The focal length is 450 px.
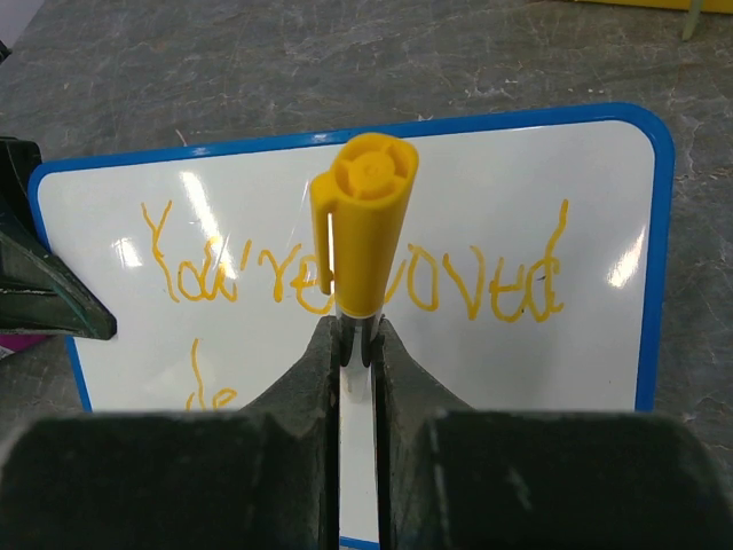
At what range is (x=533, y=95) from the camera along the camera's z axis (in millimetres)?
338

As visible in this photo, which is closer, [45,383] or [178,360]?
[178,360]

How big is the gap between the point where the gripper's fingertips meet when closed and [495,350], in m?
0.069

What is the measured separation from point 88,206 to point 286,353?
5.05 inches

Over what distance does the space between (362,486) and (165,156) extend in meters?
0.188

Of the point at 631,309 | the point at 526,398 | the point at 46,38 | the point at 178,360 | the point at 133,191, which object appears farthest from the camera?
the point at 46,38

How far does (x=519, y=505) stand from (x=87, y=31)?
2.304ft

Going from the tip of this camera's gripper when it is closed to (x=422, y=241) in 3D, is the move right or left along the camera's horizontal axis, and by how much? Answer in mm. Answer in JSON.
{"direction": "right", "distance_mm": 26}

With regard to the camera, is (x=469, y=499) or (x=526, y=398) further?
(x=526, y=398)

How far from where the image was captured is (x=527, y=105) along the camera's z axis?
33.6cm

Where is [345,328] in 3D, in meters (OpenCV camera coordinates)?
(-0.005, 0.013, 0.111)

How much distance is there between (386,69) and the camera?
0.388 meters

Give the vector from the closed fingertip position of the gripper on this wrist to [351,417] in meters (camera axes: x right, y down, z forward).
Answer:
(-0.004, 0.051, 0.068)

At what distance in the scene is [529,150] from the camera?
0.162 meters

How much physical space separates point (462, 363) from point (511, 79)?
258 millimetres

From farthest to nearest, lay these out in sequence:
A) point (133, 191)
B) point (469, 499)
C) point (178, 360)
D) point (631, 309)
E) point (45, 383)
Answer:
point (45, 383) > point (178, 360) > point (133, 191) > point (631, 309) > point (469, 499)

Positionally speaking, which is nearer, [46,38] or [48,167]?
[48,167]

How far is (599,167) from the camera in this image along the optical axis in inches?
6.17

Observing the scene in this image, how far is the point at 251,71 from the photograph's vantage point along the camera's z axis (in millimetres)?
436

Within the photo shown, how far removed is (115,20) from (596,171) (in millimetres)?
609

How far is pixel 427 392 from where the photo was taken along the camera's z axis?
8.9 centimetres

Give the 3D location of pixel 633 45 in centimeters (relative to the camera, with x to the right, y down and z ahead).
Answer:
(20.1, -17.2, 33.1)

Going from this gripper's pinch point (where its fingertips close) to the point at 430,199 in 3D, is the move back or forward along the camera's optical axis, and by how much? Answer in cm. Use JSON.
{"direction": "forward", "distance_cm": 2.8}

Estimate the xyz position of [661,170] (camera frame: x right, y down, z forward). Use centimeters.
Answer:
(10.2, -3.6, 15.2)

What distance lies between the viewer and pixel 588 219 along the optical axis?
0.163 m

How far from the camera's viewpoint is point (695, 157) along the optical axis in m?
0.288

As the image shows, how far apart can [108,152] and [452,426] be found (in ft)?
1.673
